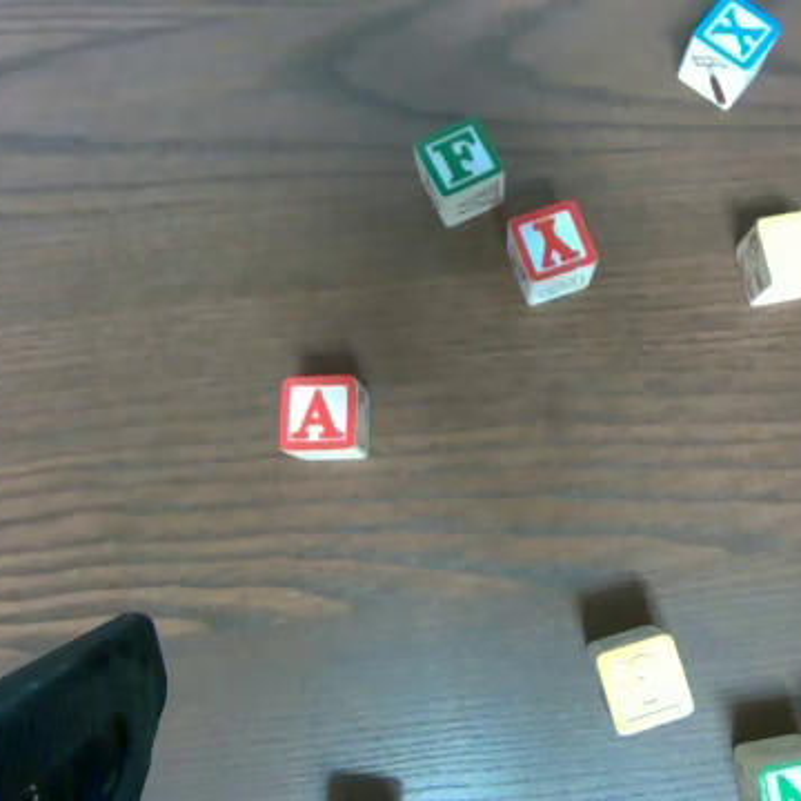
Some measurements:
[request] Find the left/right offset of the red-lettered cube located at x=325, y=434 relative to the tips of the gripper.
[reply] 3 in to the left
[request] How far should the end effector advance along its axis to be level with the green-faced cube located at x=459, y=159?
[reply] 10 in
[request] Is the red-lettered cube located at x=325, y=434 still farther away than 20 in along the line the tool tip is pointing? Write 1 for yes and 0 for no.
[reply] 0
[request] Quick one: in the hand's frame, is the green-faced cube located at x=459, y=159 up or down from the tool line, and how far?
[reply] 1 in up
[request] The green-faced cube located at x=459, y=159, relative to the gripper: left side or right side?
[reply] Left
